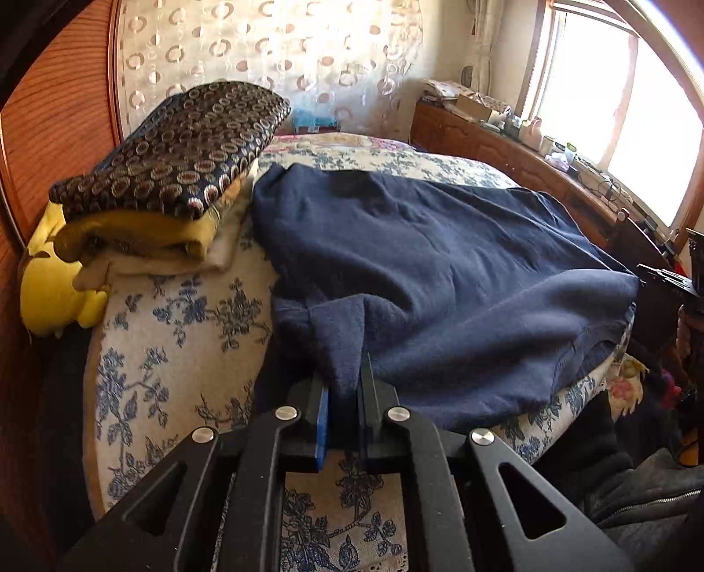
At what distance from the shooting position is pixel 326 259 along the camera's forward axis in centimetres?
17.5

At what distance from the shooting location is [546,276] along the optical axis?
0.235 meters

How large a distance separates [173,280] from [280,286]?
88mm

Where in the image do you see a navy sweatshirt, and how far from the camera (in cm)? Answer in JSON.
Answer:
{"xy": [440, 273], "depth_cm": 19.1}

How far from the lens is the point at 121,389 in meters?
0.116

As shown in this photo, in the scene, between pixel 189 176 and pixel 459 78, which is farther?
pixel 459 78

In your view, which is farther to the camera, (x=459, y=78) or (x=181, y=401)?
(x=459, y=78)

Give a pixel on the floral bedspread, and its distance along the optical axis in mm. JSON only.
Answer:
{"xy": [176, 352], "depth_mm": 141}

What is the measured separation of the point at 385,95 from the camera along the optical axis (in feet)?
5.282

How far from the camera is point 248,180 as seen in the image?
23.8cm

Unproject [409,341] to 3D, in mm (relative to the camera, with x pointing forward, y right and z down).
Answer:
(148, 36, 26)

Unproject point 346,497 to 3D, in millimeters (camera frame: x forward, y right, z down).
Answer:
(106, 0, 98)

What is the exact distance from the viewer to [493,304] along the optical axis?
0.186 meters

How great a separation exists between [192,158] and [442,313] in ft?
0.688

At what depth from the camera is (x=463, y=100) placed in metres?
1.370

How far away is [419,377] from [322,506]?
84mm

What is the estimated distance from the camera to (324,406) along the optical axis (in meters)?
0.083

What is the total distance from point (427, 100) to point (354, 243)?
7.138 ft
